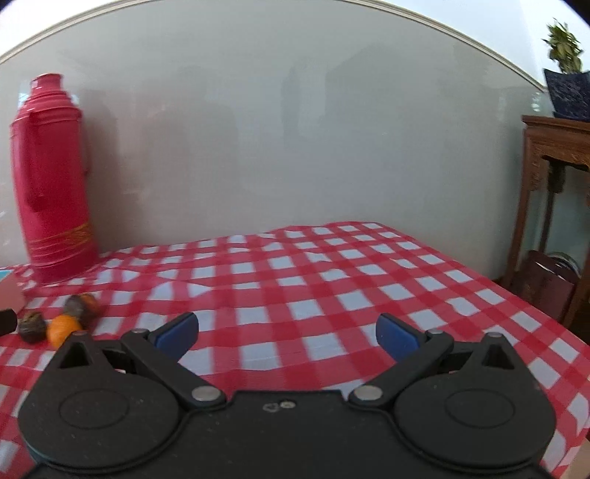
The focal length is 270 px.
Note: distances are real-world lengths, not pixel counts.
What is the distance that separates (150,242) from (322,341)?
0.413 m

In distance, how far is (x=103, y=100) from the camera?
15.04 inches

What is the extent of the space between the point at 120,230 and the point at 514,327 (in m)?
0.635

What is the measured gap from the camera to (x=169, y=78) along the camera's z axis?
40.4 cm

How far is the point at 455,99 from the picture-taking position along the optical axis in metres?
0.535

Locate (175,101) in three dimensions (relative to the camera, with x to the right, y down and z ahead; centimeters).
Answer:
(-20.6, -27.4, 42.4)

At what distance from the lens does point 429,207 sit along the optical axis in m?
0.613

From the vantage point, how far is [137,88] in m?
0.395

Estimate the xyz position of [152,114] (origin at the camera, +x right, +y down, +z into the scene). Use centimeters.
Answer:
(-25.1, -25.2, 42.1)

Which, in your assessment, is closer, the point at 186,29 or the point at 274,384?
the point at 274,384

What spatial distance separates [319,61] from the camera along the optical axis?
0.453 metres

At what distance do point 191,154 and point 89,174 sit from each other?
0.216 m

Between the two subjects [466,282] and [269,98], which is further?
[269,98]

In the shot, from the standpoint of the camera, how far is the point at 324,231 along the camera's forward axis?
0.510m

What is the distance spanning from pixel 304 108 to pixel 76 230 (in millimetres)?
467

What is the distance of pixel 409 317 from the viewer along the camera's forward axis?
25.0 cm

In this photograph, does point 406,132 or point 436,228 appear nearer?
point 406,132

